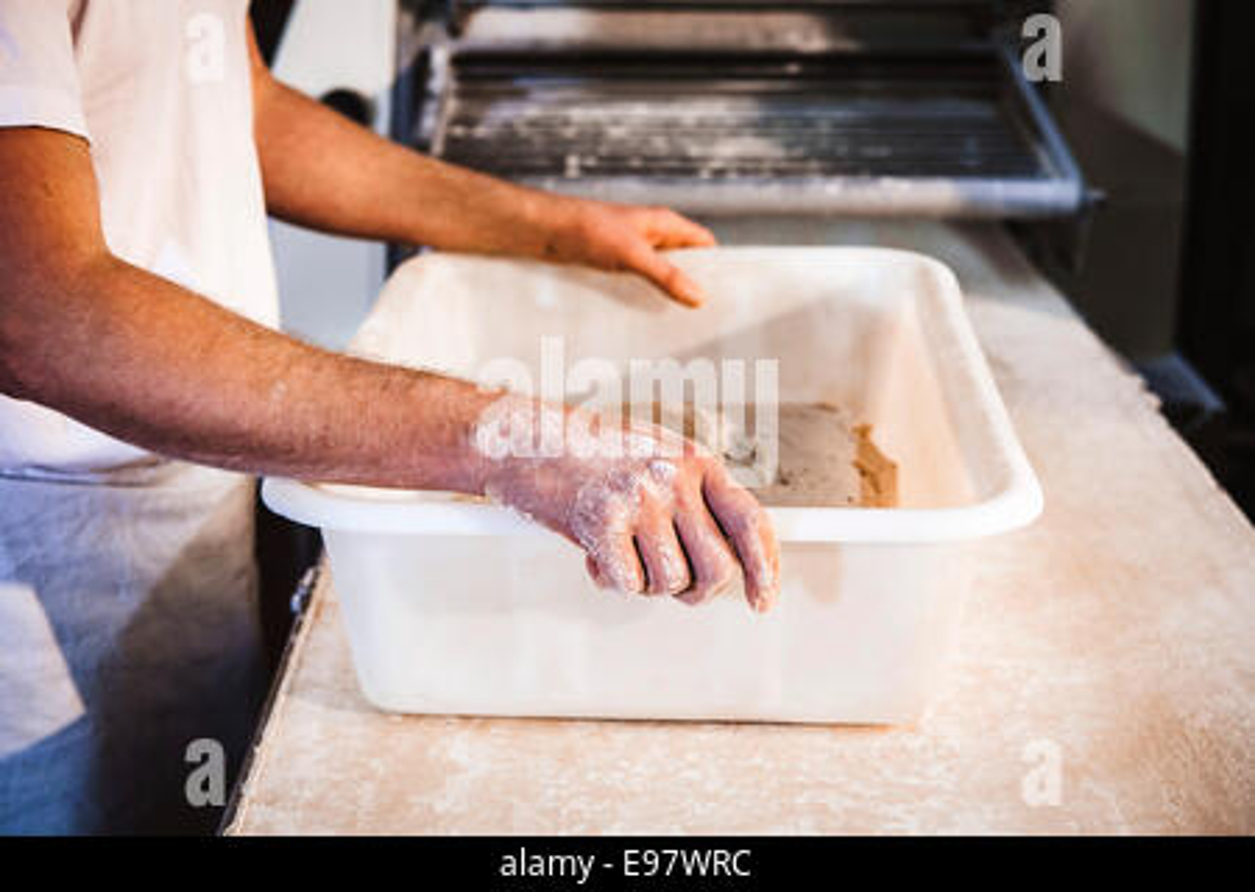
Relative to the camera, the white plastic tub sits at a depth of 893 millimeters.
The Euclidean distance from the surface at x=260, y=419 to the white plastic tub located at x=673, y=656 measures 248 millimeters.
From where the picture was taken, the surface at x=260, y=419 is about 830 millimeters away.
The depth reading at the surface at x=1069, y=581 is 1040 millimeters.
